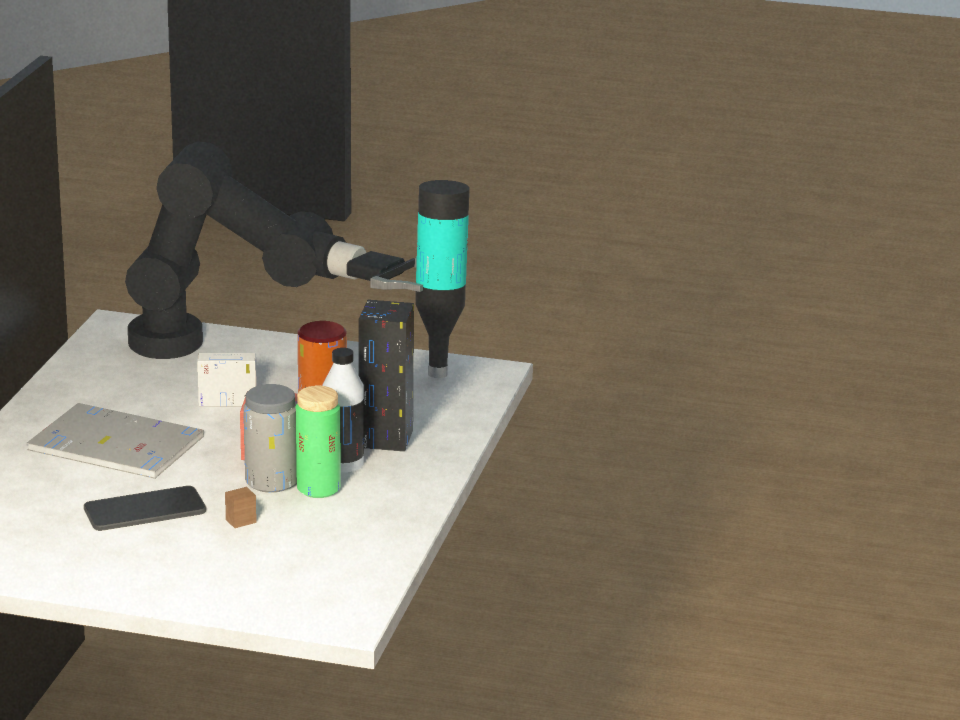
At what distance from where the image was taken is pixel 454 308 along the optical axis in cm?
390.3

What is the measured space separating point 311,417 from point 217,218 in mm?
522

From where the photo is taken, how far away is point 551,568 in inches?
186.80

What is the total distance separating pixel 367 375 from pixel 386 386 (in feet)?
0.10

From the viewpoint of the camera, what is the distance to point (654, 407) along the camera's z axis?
210.88 inches

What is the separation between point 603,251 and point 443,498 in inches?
99.94

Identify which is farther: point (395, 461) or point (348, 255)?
point (348, 255)

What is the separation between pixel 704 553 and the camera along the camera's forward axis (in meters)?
4.80

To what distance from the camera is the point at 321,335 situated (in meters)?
3.85

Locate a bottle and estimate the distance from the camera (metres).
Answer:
(441, 264), 3.871 metres

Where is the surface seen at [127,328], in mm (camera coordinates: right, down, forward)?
(-555, -50, 4056)

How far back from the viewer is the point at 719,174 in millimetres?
6574

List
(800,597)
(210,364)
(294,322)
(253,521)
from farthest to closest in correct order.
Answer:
1. (294,322)
2. (800,597)
3. (210,364)
4. (253,521)

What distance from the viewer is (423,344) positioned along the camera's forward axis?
221.12 inches

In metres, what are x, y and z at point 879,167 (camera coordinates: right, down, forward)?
(1.029, -0.496, 6.640)

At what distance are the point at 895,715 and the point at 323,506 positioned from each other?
1.23 m

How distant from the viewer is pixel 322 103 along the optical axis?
612.5 cm

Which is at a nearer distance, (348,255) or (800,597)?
(348,255)
